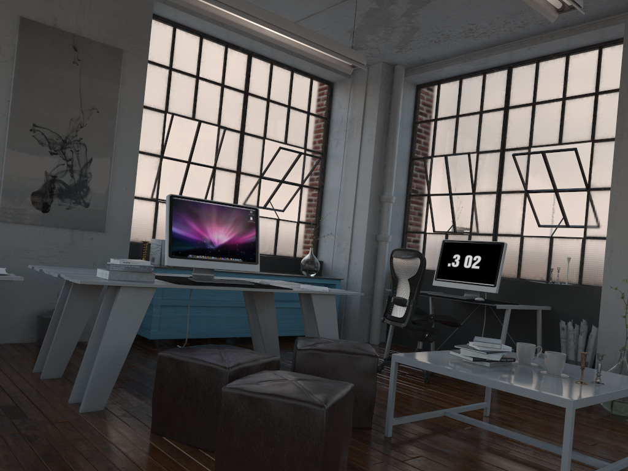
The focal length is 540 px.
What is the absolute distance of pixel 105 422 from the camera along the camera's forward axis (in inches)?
108

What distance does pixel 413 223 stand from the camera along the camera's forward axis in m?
6.61

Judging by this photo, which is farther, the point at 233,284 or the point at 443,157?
the point at 443,157

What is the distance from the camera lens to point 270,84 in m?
6.31

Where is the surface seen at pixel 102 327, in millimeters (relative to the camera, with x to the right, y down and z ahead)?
(-1194, 436, 3072)

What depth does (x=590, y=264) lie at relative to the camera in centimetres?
499

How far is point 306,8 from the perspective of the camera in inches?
202

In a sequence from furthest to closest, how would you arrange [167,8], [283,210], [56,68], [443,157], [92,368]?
[283,210], [443,157], [167,8], [56,68], [92,368]

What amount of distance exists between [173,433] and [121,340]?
0.68 m

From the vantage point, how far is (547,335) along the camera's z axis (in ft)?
16.6

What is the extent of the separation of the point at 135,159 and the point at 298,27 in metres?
1.95

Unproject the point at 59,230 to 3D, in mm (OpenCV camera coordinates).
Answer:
(-2164, -168, 4617)

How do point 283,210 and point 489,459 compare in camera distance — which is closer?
point 489,459

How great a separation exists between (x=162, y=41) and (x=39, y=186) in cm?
199

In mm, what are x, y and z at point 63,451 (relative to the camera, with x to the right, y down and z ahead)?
(-1065, 854, 2311)

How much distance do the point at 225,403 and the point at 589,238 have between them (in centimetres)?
414

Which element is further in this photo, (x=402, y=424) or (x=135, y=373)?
(x=135, y=373)

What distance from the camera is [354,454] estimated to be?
2.62 m

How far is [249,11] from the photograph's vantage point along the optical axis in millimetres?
3872

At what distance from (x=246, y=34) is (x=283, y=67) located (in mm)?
800

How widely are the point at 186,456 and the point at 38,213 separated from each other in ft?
9.73

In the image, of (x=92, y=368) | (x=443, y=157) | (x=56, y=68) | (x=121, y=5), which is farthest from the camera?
(x=443, y=157)

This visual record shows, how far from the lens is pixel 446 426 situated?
10.6 feet
